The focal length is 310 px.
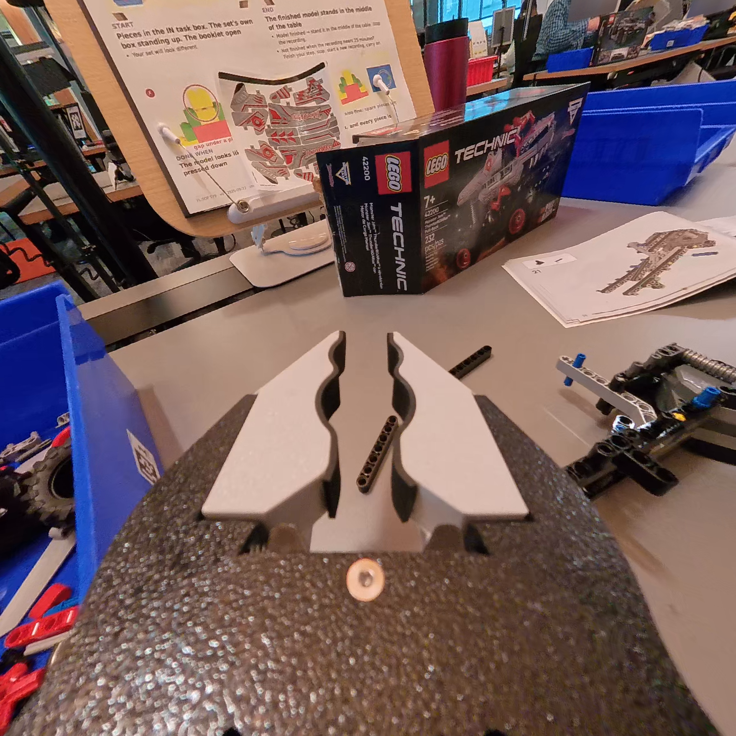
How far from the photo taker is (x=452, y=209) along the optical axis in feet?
0.989

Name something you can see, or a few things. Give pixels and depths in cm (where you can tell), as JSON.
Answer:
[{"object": "tyre", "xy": [48, 486], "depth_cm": 17.8}, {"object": "instruction board", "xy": [247, 99], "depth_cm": 30.1}, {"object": "short black beam", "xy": [378, 454], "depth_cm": 19.6}, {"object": "grey table", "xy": [518, 326], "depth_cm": 27.6}, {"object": "blue bin", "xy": [99, 418]}, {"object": "open booklet", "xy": [621, 271], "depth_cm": 30.5}]

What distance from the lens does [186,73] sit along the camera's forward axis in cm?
28.2

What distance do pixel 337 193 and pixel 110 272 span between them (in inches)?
82.36

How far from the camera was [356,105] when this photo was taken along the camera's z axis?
1.122 ft

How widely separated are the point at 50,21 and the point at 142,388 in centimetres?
561.5

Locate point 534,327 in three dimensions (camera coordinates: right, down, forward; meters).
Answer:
(0.147, -0.036, 0.273)

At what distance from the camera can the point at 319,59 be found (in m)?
0.322

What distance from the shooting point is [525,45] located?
105.76 inches

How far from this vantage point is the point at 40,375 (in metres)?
0.245

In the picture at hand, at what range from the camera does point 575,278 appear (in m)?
0.315

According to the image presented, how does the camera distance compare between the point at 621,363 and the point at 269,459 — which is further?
the point at 621,363

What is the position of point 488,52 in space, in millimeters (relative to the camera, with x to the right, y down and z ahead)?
(1706, -4468, 4370)

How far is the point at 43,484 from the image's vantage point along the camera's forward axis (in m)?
0.177

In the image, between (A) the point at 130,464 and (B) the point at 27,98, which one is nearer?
(A) the point at 130,464

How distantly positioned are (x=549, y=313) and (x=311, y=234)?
0.381 meters

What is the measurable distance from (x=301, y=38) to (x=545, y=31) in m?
3.717

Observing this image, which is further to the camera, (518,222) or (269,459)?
(518,222)
